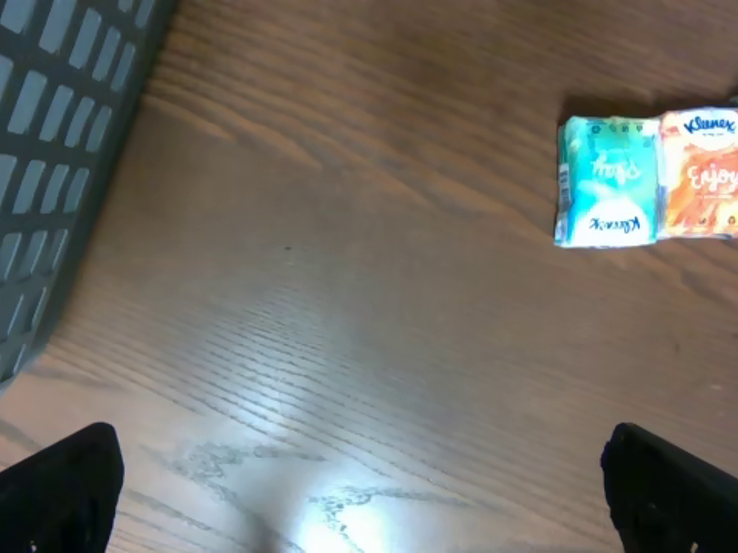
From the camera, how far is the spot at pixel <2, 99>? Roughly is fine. about 184 millimetres
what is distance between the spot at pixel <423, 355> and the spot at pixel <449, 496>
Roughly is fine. about 99 millimetres
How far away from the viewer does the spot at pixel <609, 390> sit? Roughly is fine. about 330 millimetres
